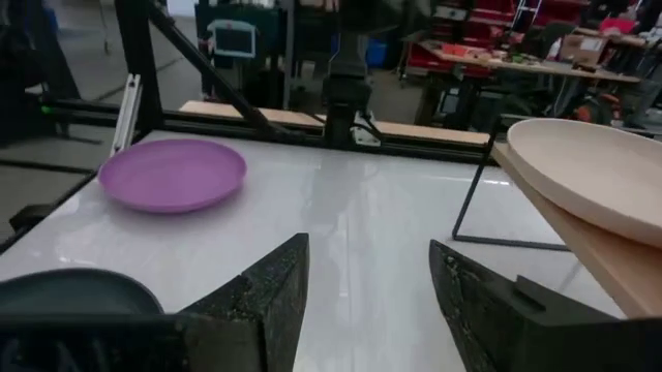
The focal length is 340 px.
Q1. Which way, and how far, should the hand shift sideways to be centered on the beige plate at (590, 164)? Report lengths in millimeters. Format: JSON Use signs: + is left.
A1. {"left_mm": -252}

Q2. I'd like the distance from the camera to the beige plate at (590, 164). Report lengths in millimeters. Format: JSON
A2. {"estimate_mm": 339}

Q3. How far past the fingertips, in the pointing direction, is the dark grey plate at (67, 290)? Report lengths in millimeters. Format: JSON
A3. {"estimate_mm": 144}

Q4. How big is the sideways gap from the hand to the dark grey plate at (67, 290), and which way? Report lengths in millimeters. Format: JSON Positive means left.
A4. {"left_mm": 244}

Q5. According to the camera on the gripper, do we move up or down to point at the dark grey plate at (67, 290)? Format: JSON
A5. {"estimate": "down"}

